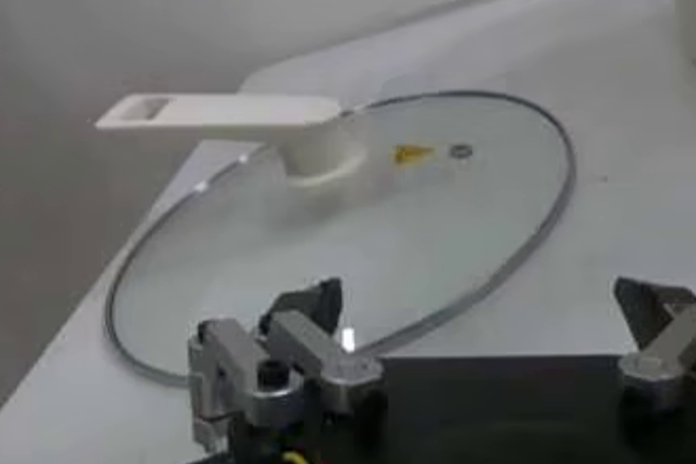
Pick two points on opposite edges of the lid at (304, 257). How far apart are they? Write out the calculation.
Physical span ≈ 27.5 cm
Edges: (111, 335), (571, 151)
Apparent span = √((571 - 111)² + (335 - 151)²) = 495 px
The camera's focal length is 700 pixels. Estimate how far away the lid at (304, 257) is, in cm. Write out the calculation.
Depth = focal length · physical span / apparent span = 700 · 27.5 / 495 = 38.9 cm
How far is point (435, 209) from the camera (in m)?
0.392
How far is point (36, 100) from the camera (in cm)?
84.0
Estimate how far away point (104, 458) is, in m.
0.294
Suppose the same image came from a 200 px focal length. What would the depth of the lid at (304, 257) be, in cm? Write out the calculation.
Depth = focal length · physical span / apparent span = 200 · 27.5 / 495 = 11.1 cm
